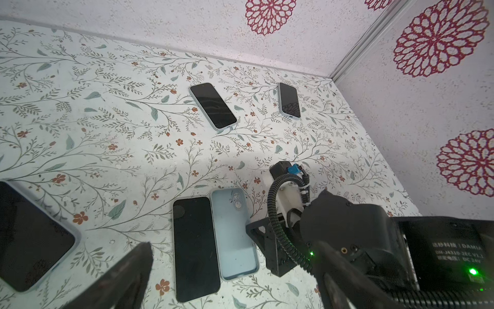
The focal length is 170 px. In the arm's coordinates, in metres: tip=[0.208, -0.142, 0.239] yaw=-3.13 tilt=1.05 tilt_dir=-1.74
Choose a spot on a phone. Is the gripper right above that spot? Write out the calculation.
Phone: pixel (195, 246)
Going straight down, the gripper lands at: (186, 264)
Gap right in the picture: about 0.010 m
Gap up in the picture: about 0.025 m
Picture right, in the arm's axes = (cos(yaw), sin(yaw)) = (cos(-3.13), sin(-3.13)) = (-1.000, -0.012)
Picture up, in the arm's axes = (-sin(yaw), cos(yaw)) = (0.012, -1.000)
Move = gap right * picture right + gap up * picture up = 0.010 * (-1.000, -0.012) + 0.025 * (0.012, -1.000) = (-0.010, -0.025) m
Target = tip + move = (0.208, -0.142) + (-0.010, -0.025) = (0.198, -0.167) m
Length of the move = sqrt((-0.010)^2 + (-0.025)^2) = 0.027 m
Lined up (within 0.02 m)? 0.027 >= 0.02, so no
